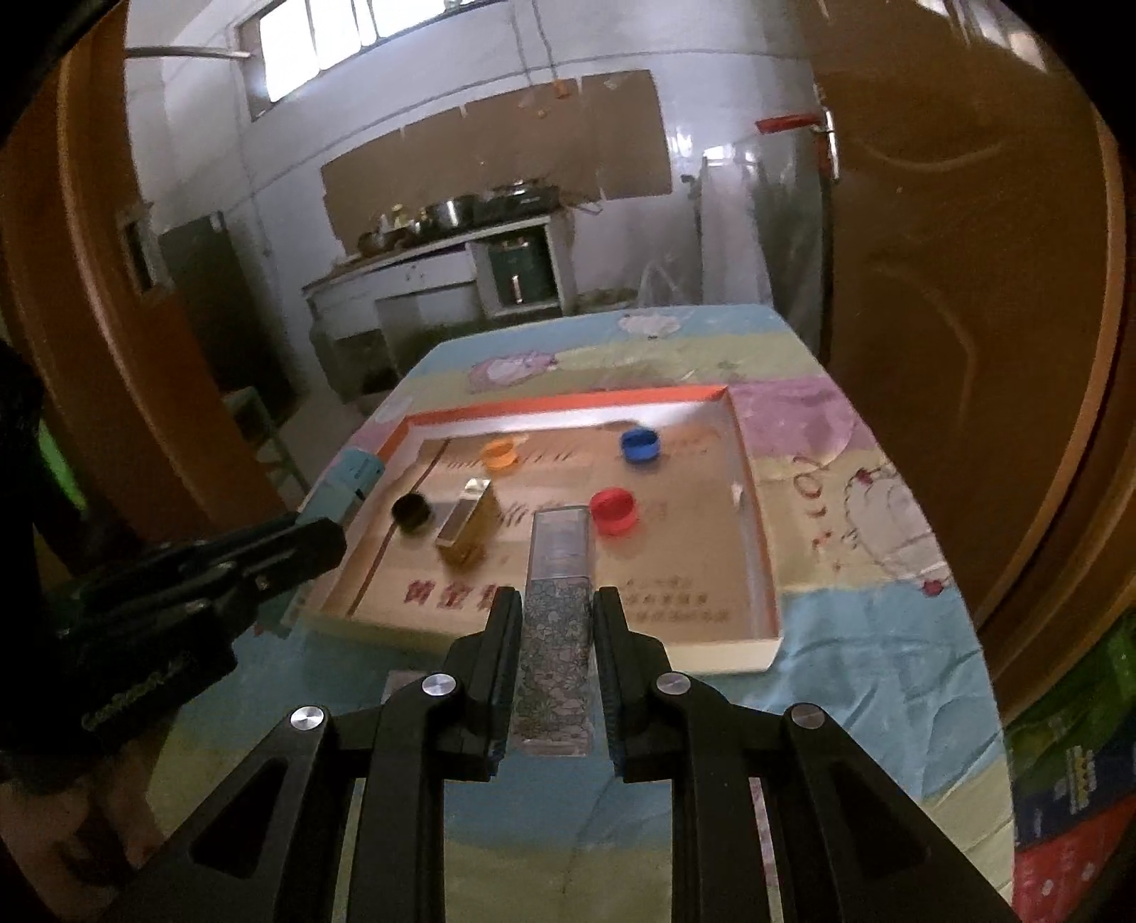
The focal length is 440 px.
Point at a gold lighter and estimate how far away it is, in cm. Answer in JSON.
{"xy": [468, 531], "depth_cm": 28.8}
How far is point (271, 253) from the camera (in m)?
2.021
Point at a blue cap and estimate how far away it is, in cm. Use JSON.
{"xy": [639, 446], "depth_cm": 33.3}
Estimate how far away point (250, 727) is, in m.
0.202
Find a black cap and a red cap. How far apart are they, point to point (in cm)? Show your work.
Black cap: pixel (412, 512), depth: about 31.6 cm
Red cap: pixel (612, 508), depth: about 27.6 cm
Difference in the image plane: about 14.4 cm
Depth difference = 31.6 - 27.6 = 4.0 cm
Total distance = sqrt(difference in the image plane^2 + depth difference^2) = sqrt(14.4^2 + 4.0^2) = 14.9 cm
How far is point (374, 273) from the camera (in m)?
1.599
